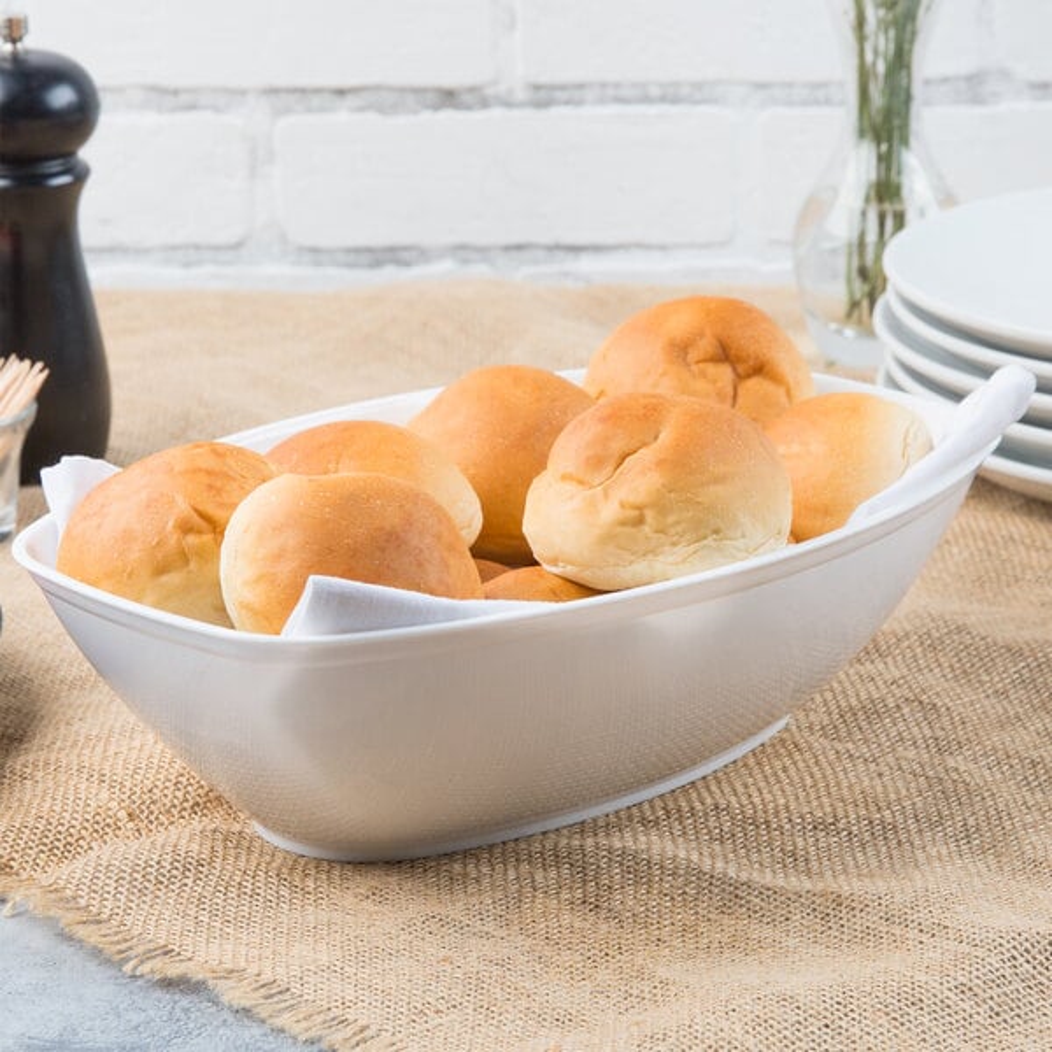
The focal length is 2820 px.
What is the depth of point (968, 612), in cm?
109.1
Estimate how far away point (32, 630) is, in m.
1.080
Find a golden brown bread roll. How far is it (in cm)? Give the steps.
Location: (658, 493)
Edges: (525, 518), (784, 472)
Span in pixels = √((784 − 525)² + (518 − 472)²) = 263 px
Actual span ≈ 8.0 cm
Distance from the camera = focal length × actual span ÷ span in pixels = 2820 × 8.0 ÷ 263 = 85.8 cm
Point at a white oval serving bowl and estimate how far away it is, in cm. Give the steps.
Location: (512, 675)
Edges: (169, 746), (898, 598)
Span in pixels = √((898 − 169)² + (746 − 598)²) = 744 px
Actual span ≈ 22.4 cm
Distance from the camera = focal length × actual span ÷ span in pixels = 2820 × 22.4 ÷ 744 = 84.9 cm
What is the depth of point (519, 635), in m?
0.815
